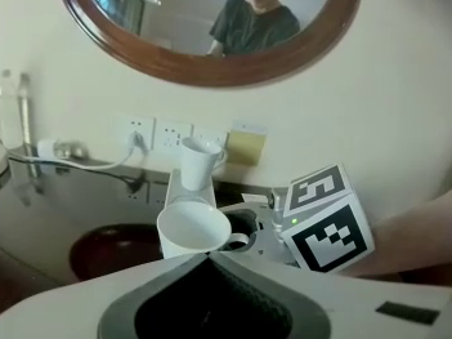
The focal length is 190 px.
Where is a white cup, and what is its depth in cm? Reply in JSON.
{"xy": [202, 156], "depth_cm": 35.6}
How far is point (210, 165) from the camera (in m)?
0.376
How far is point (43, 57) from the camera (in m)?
0.396
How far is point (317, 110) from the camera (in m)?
0.485
